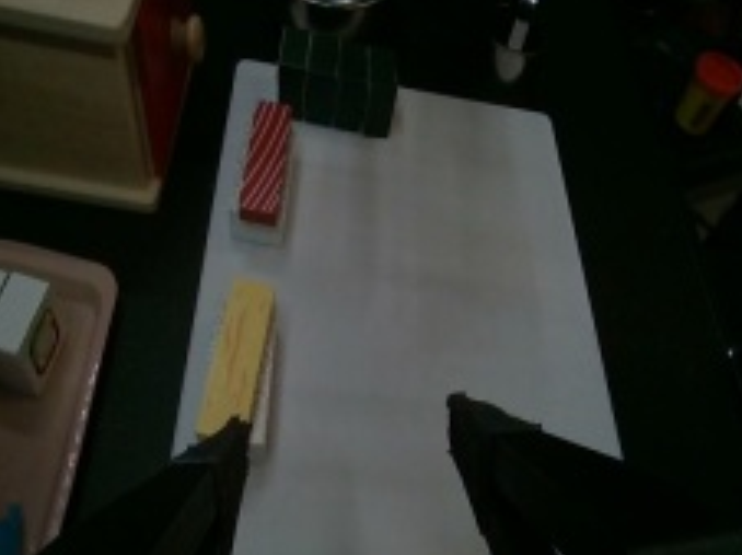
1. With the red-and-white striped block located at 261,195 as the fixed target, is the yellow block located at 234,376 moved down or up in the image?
up
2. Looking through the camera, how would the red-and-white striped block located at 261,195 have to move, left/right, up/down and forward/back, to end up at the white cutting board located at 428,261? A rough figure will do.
right by 4 inches, down by 1 inch, forward by 1 inch
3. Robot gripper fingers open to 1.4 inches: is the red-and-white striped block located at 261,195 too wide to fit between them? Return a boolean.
false
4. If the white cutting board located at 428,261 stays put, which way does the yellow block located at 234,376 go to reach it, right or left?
right
